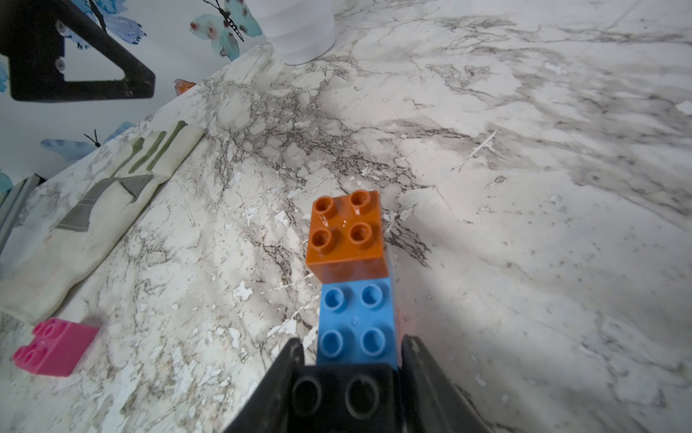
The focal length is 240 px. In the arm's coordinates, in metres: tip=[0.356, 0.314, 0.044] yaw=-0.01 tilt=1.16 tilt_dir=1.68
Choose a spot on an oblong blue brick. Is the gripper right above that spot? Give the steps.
Oblong blue brick: at (355, 319)
Spot straight below the gripper: (349, 353)
Error right in the image ≈ 0.006 m
Error up in the image ≈ 0.007 m
Image right, in the arm's axes = (cos(yaw), sin(yaw)) = (cos(-0.01), sin(-0.01)) = (1.000, -0.010)
Image up, in the arm's axes = (-sin(yaw), cos(yaw)) = (0.010, 1.000)
Move = error right × image right + error up × image up = 0.006 × (1.000, -0.010) + 0.007 × (0.010, 1.000) = (0.006, 0.007) m
New position = tip + move = (0.356, 0.314) + (0.006, 0.007) = (0.362, 0.321) m
Distance to move = √(0.006² + 0.007²) = 0.009 m
Lined up (within 0.02 m)? 0.009 < 0.02, so yes
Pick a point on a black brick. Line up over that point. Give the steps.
Black brick: at (344, 394)
Spot straight below the gripper: (349, 353)
Error right in the image ≈ 0.004 m
Error up in the image ≈ -0.014 m
Image right, in the arm's axes = (cos(yaw), sin(yaw)) = (cos(-0.01), sin(-0.01)) = (1.000, -0.010)
Image up, in the arm's axes = (-sin(yaw), cos(yaw)) = (0.010, 1.000)
Move = error right × image right + error up × image up = 0.004 × (1.000, -0.010) + (-0.014) × (0.010, 1.000) = (0.004, -0.014) m
New position = tip + move = (0.356, 0.314) + (0.004, -0.014) = (0.360, 0.300) m
Distance to move = √(0.004² + (-0.014)²) = 0.015 m
Lined up before the move (within 0.02 m)? 0.015 < 0.02, so yes
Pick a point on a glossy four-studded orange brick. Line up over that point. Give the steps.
Glossy four-studded orange brick: at (346, 232)
Spot straight below the gripper: (349, 353)
Error right in the image ≈ 0.007 m
Error up in the image ≈ 0.032 m
Image right, in the arm's axes = (cos(yaw), sin(yaw)) = (cos(-0.01), sin(-0.01)) = (1.000, -0.010)
Image up, in the arm's axes = (-sin(yaw), cos(yaw)) = (0.010, 1.000)
Move = error right × image right + error up × image up = 0.007 × (1.000, -0.010) + 0.032 × (0.010, 1.000) = (0.007, 0.032) m
New position = tip + move = (0.356, 0.314) + (0.007, 0.032) = (0.363, 0.346) m
Distance to move = √(0.007² + 0.032²) = 0.033 m
Lined up before the move (within 0.02 m)? 0.033 ≥ 0.02, so no
